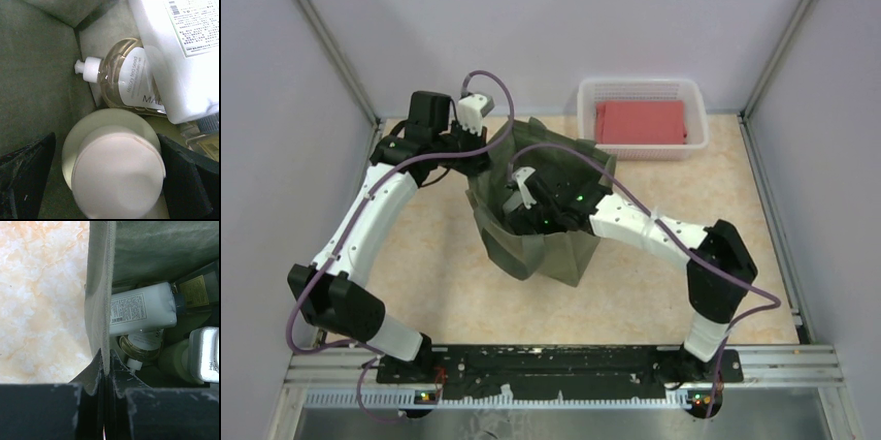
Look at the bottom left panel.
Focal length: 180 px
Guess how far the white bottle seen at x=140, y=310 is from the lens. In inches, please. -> Around 12.1 in.
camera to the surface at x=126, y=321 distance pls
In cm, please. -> Its depth is about 31.5 cm.
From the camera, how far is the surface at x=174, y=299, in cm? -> I'd estimate 29.8 cm.
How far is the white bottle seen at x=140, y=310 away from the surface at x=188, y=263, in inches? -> approx 4.0 in
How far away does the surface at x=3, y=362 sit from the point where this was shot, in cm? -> Maybe 36.5 cm.
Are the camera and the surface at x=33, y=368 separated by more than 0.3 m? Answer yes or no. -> yes
